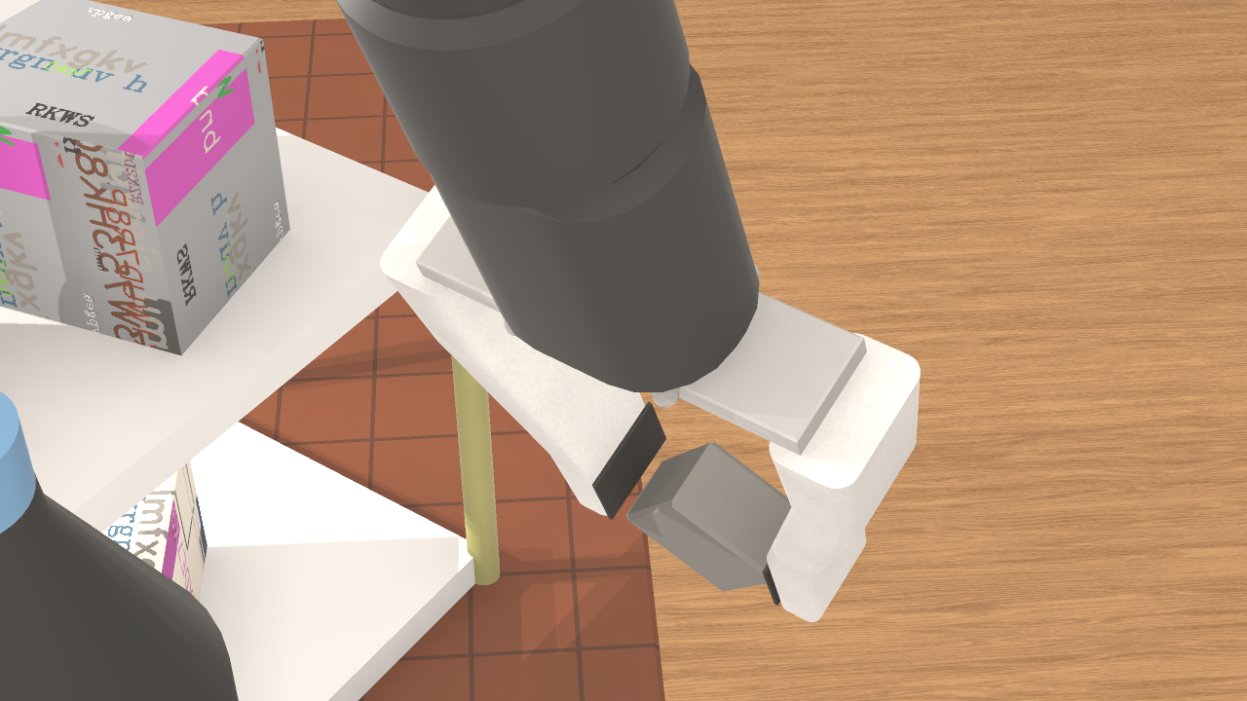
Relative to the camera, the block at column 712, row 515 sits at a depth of 0.4 meters.
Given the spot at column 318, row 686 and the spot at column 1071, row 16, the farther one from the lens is the spot at column 1071, row 16.
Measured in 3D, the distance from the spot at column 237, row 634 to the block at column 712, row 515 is 0.3 meters.
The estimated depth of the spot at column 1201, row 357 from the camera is 2.3 meters.
